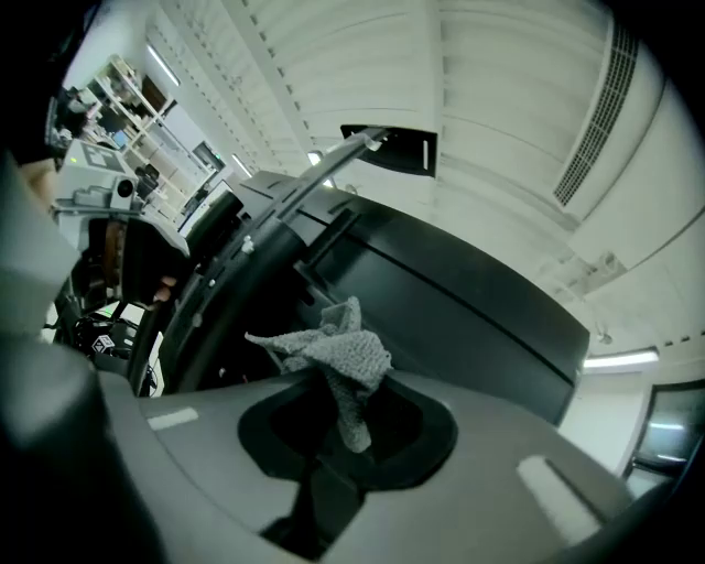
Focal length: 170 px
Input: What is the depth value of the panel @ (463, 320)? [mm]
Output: 196 mm
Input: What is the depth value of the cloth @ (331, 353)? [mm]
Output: 84 mm
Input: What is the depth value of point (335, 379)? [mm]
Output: 87 mm
